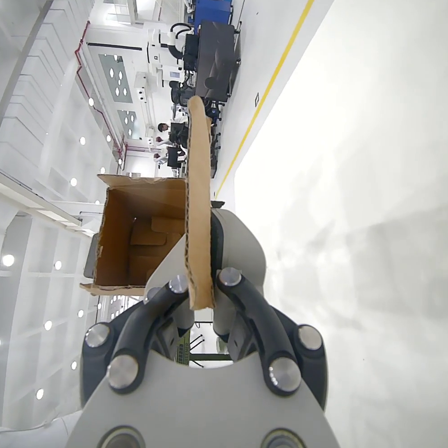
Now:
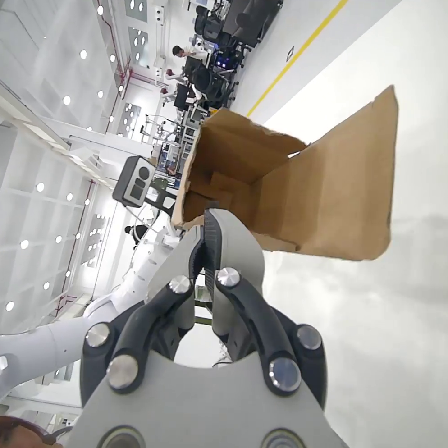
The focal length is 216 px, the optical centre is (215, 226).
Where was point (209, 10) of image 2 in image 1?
[181, 82]
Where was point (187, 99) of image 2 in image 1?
[178, 158]
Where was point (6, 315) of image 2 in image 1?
[37, 404]
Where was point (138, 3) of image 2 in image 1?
[122, 89]
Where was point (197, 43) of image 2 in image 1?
[177, 109]
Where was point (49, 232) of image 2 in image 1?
[71, 308]
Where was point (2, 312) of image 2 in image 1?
[33, 401]
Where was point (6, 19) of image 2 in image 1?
[10, 124]
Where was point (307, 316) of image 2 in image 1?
hidden
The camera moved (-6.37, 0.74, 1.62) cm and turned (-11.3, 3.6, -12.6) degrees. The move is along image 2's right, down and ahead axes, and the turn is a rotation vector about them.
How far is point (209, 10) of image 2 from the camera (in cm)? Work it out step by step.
In image 1: (181, 82)
Lens distortion: too large to triangulate
Estimated depth ≈ 268.9 cm
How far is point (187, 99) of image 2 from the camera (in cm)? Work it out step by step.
In image 1: (178, 158)
Lens distortion: small
With the camera's turn undone = (178, 158) rotated by (11.3, -3.6, 12.6) degrees = (182, 98)
Disparity in x = 182 - 187 = -5 px, too small to triangulate
Estimated depth ≈ 366.2 cm
